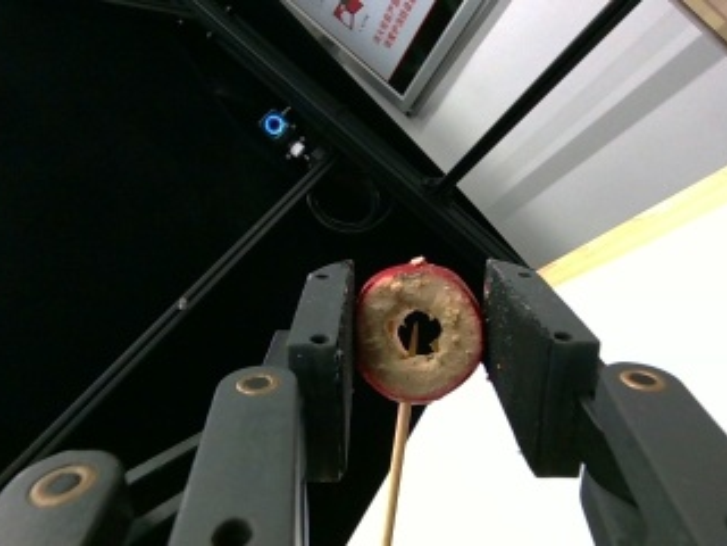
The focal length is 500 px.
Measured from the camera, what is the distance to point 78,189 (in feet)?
4.147

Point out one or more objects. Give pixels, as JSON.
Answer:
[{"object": "red-skinned fruit ring", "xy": [448, 342]}]

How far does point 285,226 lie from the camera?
1.442 m

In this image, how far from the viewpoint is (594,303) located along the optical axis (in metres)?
0.379

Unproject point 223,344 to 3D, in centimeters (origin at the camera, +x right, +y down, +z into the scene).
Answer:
(-35.4, 18.2, 126.8)

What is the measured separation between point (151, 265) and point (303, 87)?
653 mm

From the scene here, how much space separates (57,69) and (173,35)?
13.42 inches

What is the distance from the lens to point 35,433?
1.083 metres

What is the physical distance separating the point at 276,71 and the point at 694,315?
1.348 metres

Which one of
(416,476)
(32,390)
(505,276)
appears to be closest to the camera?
(505,276)

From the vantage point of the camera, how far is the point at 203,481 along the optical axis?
0.172 feet

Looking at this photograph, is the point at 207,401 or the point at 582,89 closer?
the point at 207,401

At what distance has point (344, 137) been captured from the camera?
4.757ft

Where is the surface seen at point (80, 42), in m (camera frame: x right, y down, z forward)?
(-0.775, -0.634, 1.370)

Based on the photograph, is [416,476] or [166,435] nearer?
[416,476]

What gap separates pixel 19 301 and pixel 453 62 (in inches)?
51.35

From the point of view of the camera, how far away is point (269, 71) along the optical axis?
1401mm

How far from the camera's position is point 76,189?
1.261m
